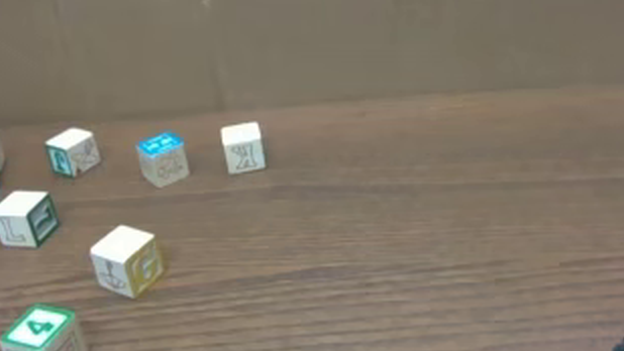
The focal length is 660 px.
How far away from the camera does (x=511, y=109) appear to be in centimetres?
58.0

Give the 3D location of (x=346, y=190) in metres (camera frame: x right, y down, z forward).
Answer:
(0.025, 0.010, 0.491)

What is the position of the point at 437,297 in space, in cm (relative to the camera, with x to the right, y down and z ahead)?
(7.1, 6.9, 38.0)

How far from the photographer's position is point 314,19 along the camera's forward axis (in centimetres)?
59.9

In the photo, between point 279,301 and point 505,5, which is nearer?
point 279,301

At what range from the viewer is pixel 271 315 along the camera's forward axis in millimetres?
382

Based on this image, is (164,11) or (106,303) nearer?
(106,303)

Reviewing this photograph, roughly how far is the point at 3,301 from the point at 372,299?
9.25 inches

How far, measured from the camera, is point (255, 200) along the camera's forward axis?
494 mm

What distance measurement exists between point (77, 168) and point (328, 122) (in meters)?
0.223

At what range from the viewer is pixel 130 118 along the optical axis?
26.03 inches

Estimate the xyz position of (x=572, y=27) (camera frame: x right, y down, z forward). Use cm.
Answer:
(23.3, -13.3, 58.3)

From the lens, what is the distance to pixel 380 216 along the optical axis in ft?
1.499

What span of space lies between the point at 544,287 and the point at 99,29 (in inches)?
18.28

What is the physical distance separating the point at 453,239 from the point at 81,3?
0.416 m

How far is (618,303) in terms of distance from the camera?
1.180ft

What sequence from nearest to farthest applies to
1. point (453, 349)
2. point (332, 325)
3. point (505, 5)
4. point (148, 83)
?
point (453, 349) < point (332, 325) < point (505, 5) < point (148, 83)

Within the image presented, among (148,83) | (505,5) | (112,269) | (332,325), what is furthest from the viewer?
(148,83)

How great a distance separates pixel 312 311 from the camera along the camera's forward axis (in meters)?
0.380

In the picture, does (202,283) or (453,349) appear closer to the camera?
(453,349)

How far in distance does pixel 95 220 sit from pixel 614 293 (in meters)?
0.353

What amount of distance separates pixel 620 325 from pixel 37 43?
1.842 feet

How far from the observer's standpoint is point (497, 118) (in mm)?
567
